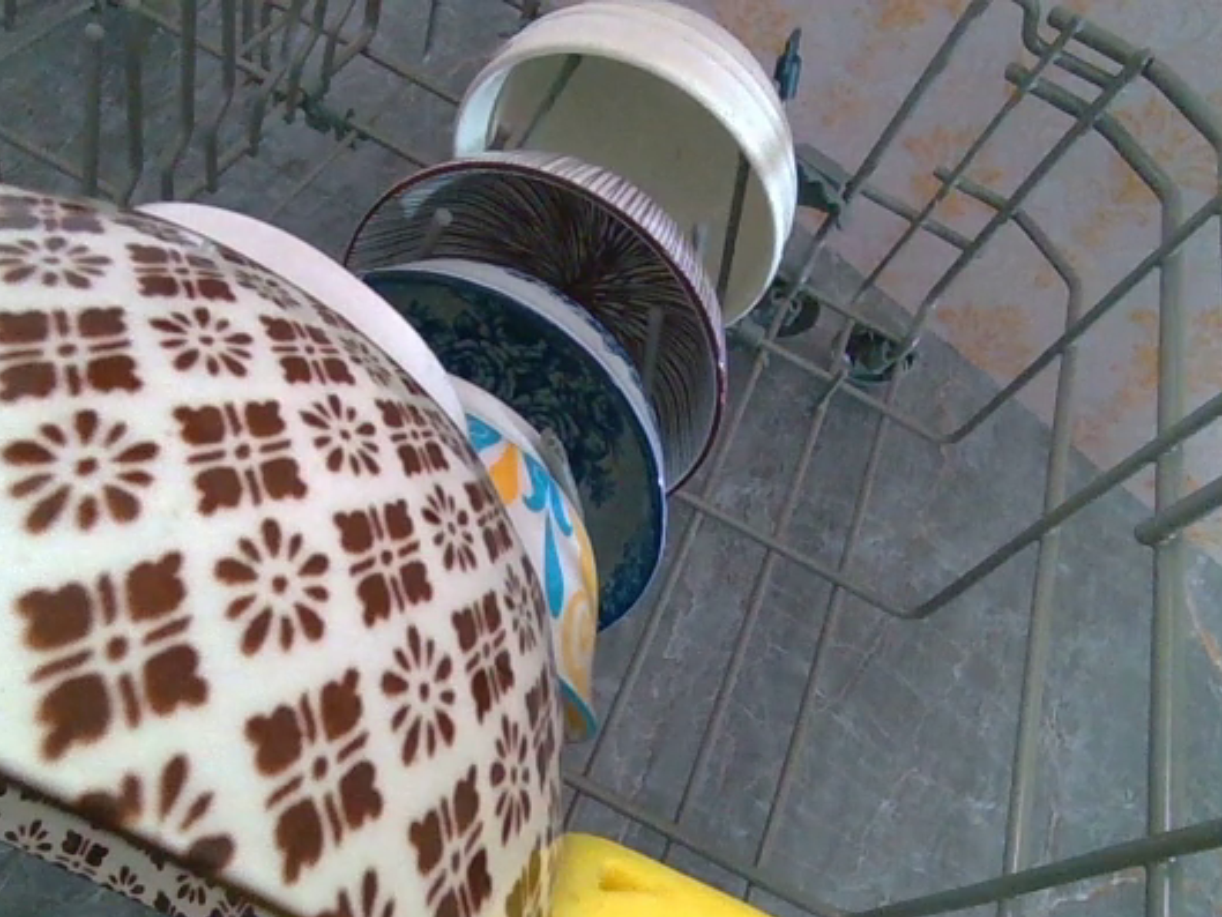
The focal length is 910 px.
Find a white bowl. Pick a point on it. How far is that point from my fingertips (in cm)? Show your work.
Where the fingertips would meet: pixel (544, 886), depth ~ 9.3 cm
White bowl: pixel (666, 102), depth ~ 25.1 cm
Ahead = object depth - fingertip depth = 25.1 - 9.3 = 15.8 cm
Right of the fingertips ~ 3.5 cm
Down from the fingertips ~ -15.9 cm
Distance = sqrt(ahead**2 + right**2 + down**2) = sqrt(15.8**2 + 3.5**2 + (-15.9)**2) = 22.7 cm
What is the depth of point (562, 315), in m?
0.19
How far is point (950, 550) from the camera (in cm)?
36.9
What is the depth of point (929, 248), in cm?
48.4
